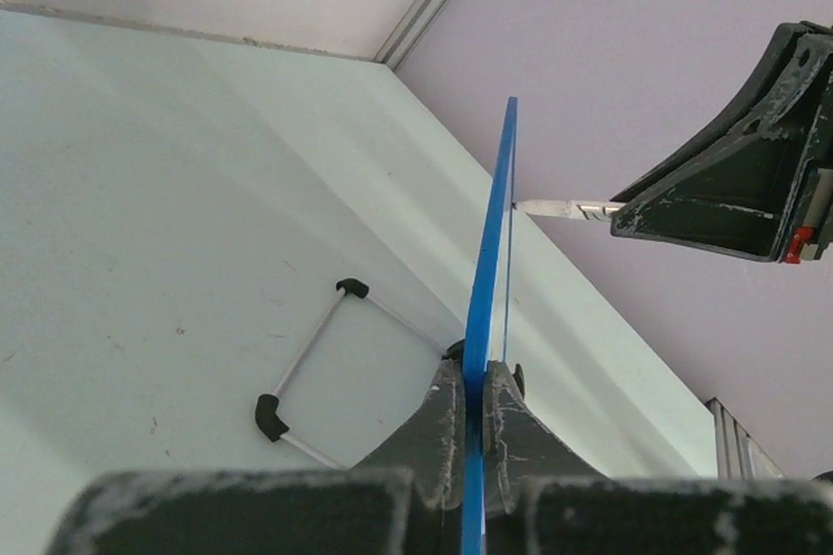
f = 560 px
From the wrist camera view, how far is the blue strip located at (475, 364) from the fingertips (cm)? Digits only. 2.0
